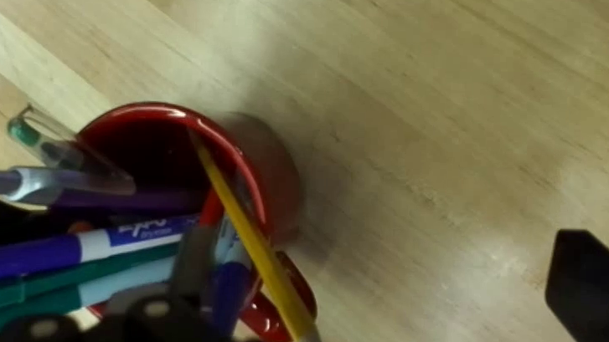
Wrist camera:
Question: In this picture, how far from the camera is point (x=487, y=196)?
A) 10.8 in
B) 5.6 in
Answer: A)

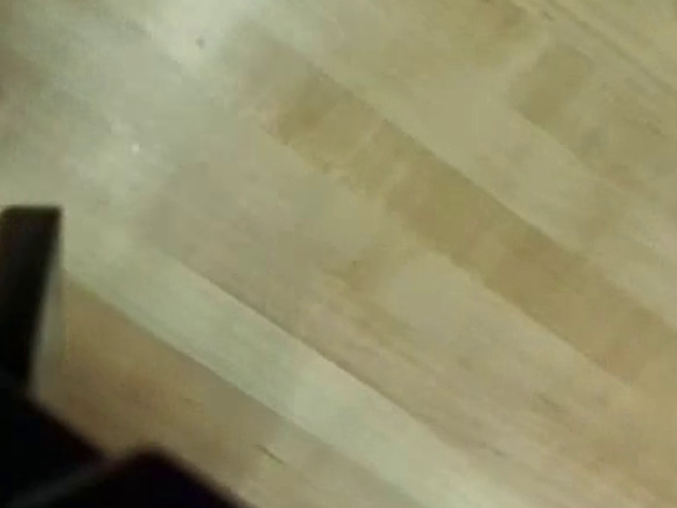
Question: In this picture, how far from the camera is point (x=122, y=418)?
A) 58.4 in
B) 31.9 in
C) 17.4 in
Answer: C)

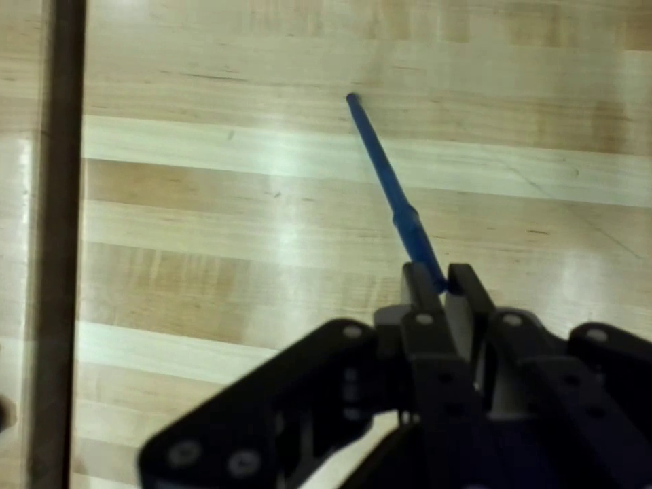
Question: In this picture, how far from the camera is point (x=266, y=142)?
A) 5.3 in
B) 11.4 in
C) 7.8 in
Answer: B)

